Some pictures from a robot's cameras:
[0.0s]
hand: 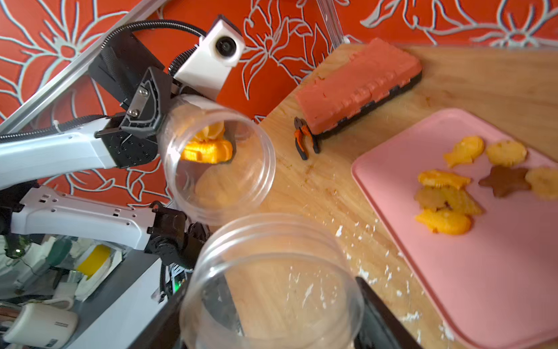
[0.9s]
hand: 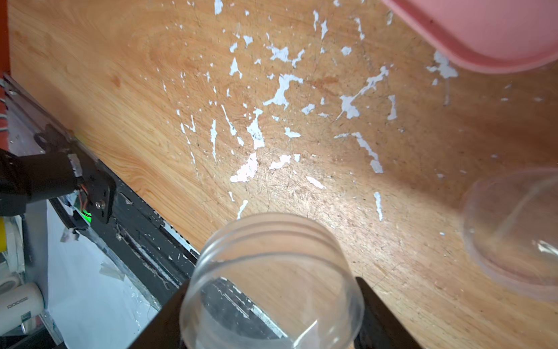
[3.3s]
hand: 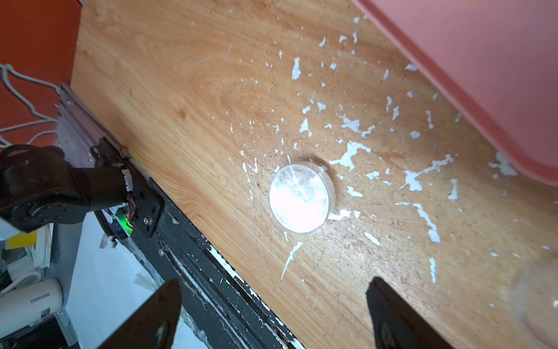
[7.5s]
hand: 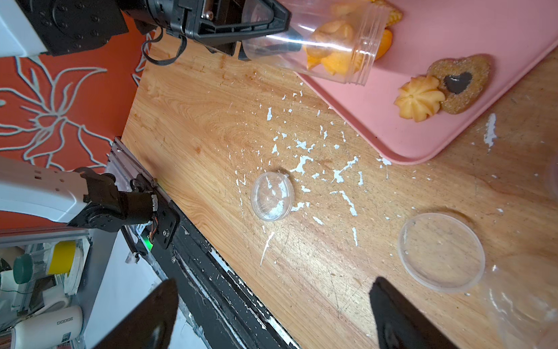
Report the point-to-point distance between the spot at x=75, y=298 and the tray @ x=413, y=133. Approx. 982 mm
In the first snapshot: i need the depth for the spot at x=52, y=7 Approx. 468 mm
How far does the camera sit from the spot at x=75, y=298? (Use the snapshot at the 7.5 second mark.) Approx. 702 mm
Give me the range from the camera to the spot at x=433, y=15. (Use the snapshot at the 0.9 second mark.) Approx. 124 mm
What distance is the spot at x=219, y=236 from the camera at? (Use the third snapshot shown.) Approx. 295 mm
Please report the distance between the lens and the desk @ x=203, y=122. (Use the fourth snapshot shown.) Approx. 436 mm
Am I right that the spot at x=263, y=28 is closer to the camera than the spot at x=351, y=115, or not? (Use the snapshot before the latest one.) No
